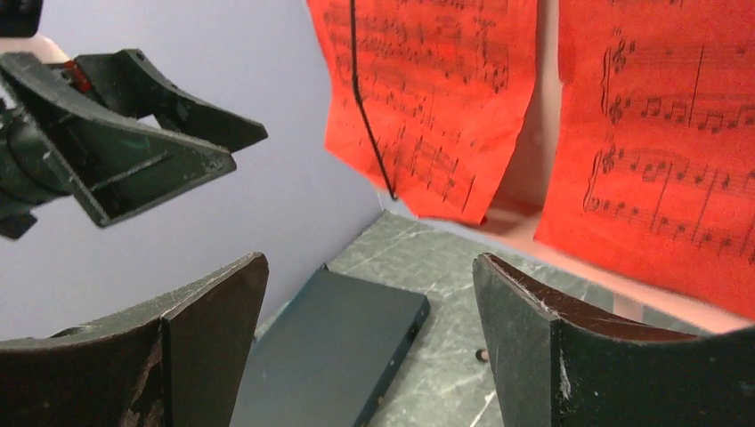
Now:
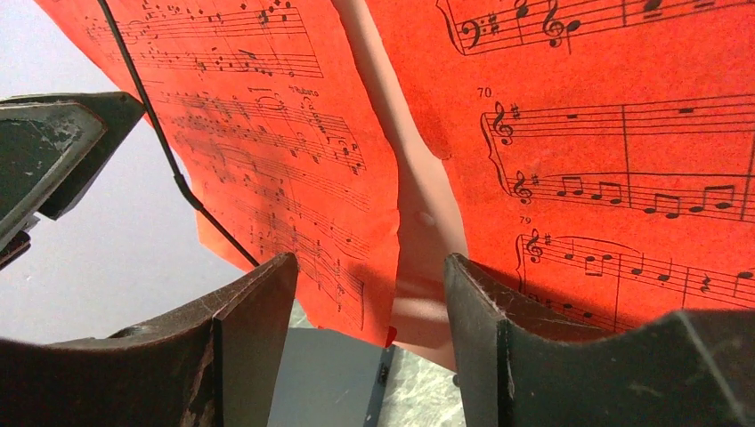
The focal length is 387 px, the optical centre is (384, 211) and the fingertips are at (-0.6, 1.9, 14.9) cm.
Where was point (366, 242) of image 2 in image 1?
[488, 140]
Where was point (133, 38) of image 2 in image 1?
out of view
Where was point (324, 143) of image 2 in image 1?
[479, 67]
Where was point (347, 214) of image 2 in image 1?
[476, 125]
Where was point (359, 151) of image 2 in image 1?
[507, 74]
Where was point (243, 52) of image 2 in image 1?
out of view
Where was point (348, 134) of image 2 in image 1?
[504, 60]
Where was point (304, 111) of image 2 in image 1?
[475, 39]
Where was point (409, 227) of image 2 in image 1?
[523, 141]
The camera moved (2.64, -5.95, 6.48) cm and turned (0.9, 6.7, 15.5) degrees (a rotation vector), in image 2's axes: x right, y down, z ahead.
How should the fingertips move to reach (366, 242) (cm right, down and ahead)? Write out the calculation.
Same point in image 1: (488, 140)
Lens distortion: small
Corrected for the turn = (488, 140) rotated by (-0.9, -6.7, -15.5) degrees = (420, 129)
Shift in y = 129 − 242 = -113 px
Pixels from centre = 129 − 211 = -82 px
Depth = (focal length × move down − pixels from centre × move ahead) ÷ shift = (387 × (-5.95) − (-82) × 6.48) ÷ (-113) = (-2302.65 − (-531.36)) ÷ (-113) = -1771.29 ÷ (-113) = 15.7 cm
Right of the camera = (x − centre x) × depth ÷ focal length = (366 − 384) × 15.7 ÷ 387 = -0.7 cm
Down from the camera = (y − centre y) × depth ÷ focal length = (242 − 211) × 15.7 ÷ 387 = 1.3 cm
From the fingertips = (right, down, depth) − fingertips = (-0.7, 1.3, 15.7) − (-0.6, 1.9, 14.9) = (-0.1, -0.6, 0.8) cm
Between the fingers? maybe
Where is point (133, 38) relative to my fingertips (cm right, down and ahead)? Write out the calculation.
Same point in image 1: out of view, so can't triangulate
Depth by eye ≈ 17.4 cm
Right of the camera ≈ -11.4 cm
Down from the camera ≈ -7.9 cm
From the fingertips = (right, down, depth) − fingertips = (-11.4, -7.9, 17.4) − (-0.6, 1.9, 14.9) = (-10.8, -9.8, 2.5) cm
Between the fingers? no
